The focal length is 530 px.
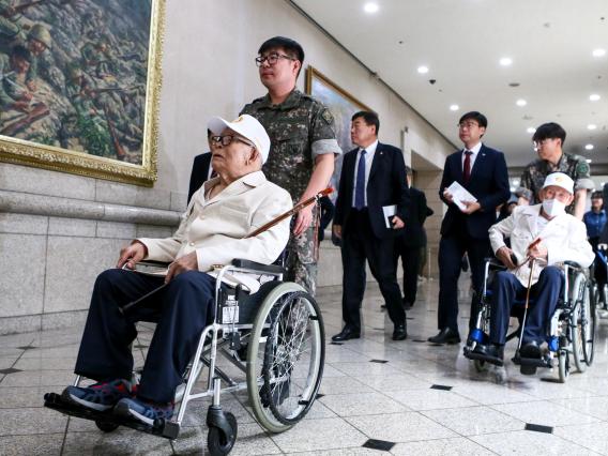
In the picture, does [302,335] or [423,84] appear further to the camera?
[423,84]

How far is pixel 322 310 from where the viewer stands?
5878 mm

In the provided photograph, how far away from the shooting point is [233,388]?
1806mm

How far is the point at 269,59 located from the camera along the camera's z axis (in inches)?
102

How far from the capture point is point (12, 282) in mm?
3667

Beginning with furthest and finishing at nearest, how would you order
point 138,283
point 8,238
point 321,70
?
1. point 321,70
2. point 8,238
3. point 138,283

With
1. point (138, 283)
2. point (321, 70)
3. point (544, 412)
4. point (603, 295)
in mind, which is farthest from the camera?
point (321, 70)

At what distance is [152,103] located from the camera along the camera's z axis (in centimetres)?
481

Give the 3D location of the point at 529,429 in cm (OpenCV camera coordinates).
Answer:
(87, 78, 204)

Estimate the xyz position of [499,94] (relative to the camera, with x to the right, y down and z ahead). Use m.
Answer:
(4.20, -2.87, 11.40)

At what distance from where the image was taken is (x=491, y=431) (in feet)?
6.54

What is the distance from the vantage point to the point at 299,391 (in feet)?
8.09

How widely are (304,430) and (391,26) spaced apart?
24.5 feet

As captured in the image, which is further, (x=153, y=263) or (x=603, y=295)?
(x=603, y=295)

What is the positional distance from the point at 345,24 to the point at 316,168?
629cm

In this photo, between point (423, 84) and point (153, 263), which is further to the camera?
point (423, 84)

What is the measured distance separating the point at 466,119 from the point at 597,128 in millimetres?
12070

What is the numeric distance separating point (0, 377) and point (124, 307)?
1339 mm

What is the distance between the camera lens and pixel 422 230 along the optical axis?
697cm

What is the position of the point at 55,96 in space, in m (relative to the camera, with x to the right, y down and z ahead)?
(-1.86, -0.98, 3.98)

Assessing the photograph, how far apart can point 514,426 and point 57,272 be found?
332 centimetres

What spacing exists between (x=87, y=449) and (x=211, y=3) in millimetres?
5012

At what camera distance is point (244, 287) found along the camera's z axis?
166 cm
